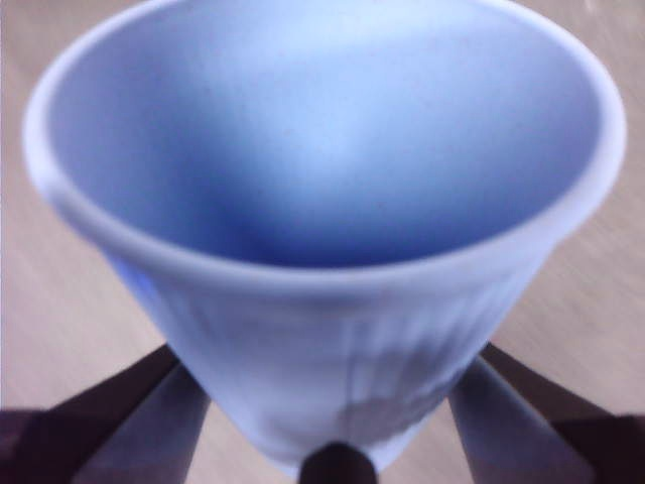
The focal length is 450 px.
Input: If I'm looking through this camera, how far away is the blue ribbed cup at 323,202?
Output: The estimated depth of the blue ribbed cup at 323,202 from the camera is 122 millimeters.
Input: Depth ordering question: point 210,348 in front of point 112,379 relative to the camera?
Output: Yes
Input: Please tell me the depth of point 187,245 as seen from the camera.
Output: The camera sees point 187,245 at a depth of 102 millimeters.
Input: I'm trying to tell which is farther from the camera, point 98,369 or point 626,276.
Output: Of point 98,369 and point 626,276, the more distant from the viewpoint is point 626,276.
